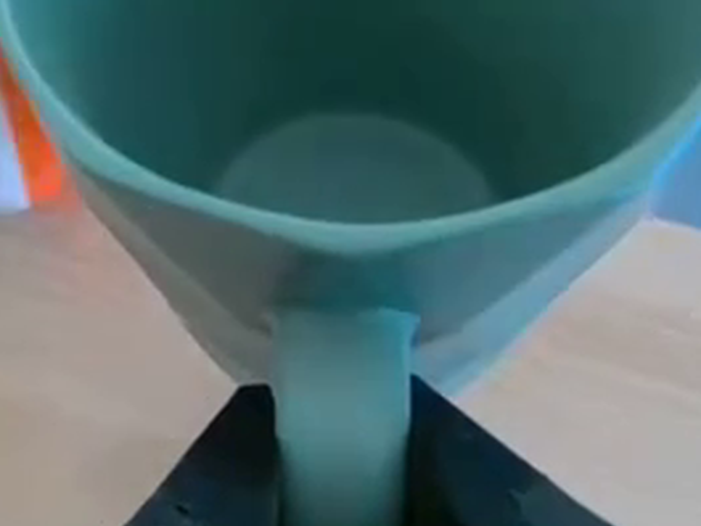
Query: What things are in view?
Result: Green mug, dark gripper fingers, pale wood-like surface, orange and white object, blue object
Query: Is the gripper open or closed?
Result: Closed around the handle
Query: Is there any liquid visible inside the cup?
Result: No
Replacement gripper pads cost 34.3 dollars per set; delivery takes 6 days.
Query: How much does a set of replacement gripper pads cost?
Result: 34.3 dollars
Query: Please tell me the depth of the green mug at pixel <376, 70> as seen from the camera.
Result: 6.6 inches
